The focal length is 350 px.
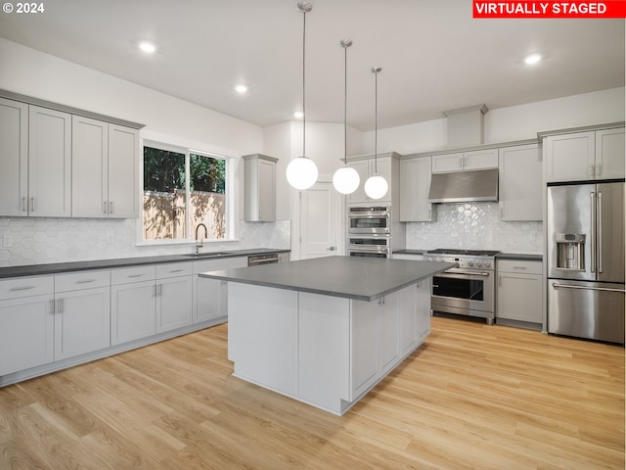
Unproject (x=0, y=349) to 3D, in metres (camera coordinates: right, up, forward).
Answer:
(-2.52, -0.92, 2.86)

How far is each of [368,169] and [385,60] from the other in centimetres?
215

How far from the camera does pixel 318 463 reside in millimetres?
1976

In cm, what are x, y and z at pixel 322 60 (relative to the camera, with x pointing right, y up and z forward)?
(10, 186, 378)

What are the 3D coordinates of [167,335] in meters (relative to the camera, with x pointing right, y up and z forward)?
(-1.71, -1.18, 4.16)

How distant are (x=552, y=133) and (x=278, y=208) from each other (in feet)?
13.0

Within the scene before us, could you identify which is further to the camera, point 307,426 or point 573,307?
point 573,307

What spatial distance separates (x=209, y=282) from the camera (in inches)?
180

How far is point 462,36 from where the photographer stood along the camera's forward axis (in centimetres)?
329

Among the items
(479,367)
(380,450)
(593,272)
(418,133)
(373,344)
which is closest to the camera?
(380,450)

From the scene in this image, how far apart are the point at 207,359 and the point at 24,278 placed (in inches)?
67.4

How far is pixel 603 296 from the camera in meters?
4.00

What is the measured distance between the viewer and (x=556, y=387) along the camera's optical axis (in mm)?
2908

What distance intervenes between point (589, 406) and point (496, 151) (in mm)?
3460

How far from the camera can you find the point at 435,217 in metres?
5.67

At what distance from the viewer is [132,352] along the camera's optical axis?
3.69 m

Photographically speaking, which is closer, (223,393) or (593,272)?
(223,393)

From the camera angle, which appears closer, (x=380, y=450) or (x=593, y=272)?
(x=380, y=450)

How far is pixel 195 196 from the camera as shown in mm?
5301

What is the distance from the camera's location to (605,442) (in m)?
2.17

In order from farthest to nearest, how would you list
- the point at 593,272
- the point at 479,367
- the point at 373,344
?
the point at 593,272
the point at 479,367
the point at 373,344

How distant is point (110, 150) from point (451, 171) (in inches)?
179

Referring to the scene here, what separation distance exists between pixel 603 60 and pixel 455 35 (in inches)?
72.6
